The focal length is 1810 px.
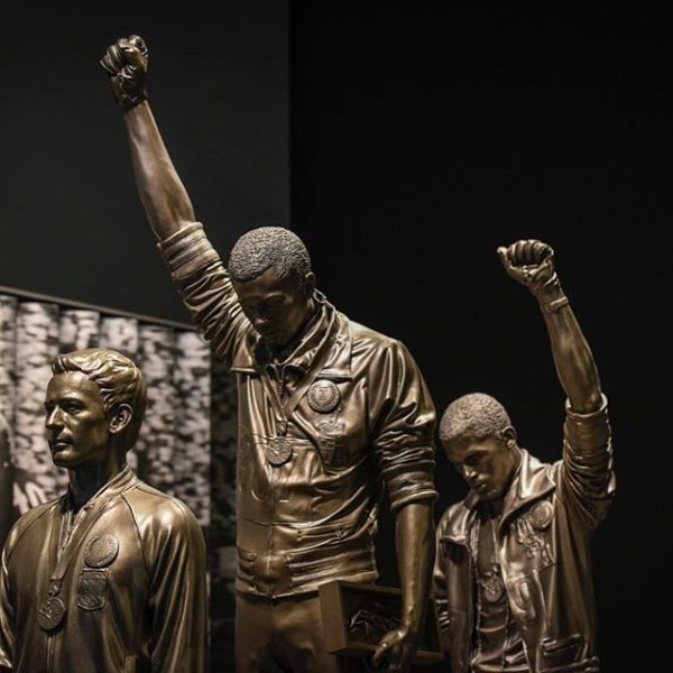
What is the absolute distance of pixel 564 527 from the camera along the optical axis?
23.5ft

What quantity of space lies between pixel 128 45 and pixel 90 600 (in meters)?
1.81

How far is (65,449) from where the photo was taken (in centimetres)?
497

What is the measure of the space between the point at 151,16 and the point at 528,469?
295cm

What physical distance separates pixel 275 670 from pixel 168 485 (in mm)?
2962

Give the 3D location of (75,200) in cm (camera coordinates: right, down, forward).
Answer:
(-117, -61, 816)

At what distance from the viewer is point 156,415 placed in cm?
798

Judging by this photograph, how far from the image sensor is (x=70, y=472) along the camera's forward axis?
507 centimetres

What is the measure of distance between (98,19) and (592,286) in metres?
2.68

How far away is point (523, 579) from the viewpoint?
23.4ft

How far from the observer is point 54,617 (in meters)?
4.83

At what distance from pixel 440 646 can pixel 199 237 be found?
1.43m

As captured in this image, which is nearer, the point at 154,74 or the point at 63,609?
the point at 63,609

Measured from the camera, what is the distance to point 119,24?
853cm

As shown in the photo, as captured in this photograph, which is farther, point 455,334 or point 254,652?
point 455,334

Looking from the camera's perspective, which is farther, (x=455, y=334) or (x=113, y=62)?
(x=455, y=334)

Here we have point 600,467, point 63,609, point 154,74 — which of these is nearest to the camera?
point 63,609

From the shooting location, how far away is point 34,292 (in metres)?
7.87

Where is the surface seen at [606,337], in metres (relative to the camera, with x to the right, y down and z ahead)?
(1.29, 0.00, 8.70)

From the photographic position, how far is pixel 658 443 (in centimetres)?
864

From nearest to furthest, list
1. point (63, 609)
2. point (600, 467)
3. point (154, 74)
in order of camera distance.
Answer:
point (63, 609) < point (600, 467) < point (154, 74)

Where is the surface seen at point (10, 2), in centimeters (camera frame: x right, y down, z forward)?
(-147, -151, 818)

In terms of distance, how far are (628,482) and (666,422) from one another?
341 mm
